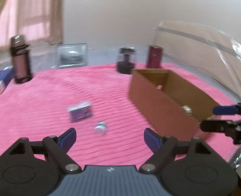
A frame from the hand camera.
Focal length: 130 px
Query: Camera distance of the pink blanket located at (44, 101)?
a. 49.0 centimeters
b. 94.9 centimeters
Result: a
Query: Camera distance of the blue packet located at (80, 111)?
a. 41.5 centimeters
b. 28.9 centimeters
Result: a
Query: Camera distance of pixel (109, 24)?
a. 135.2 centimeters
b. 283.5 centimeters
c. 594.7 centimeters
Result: a
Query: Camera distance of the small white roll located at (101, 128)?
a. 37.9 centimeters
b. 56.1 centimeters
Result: a
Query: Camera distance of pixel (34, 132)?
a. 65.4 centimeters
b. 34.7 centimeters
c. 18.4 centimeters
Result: b
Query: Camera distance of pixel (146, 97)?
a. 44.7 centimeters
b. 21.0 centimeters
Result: a
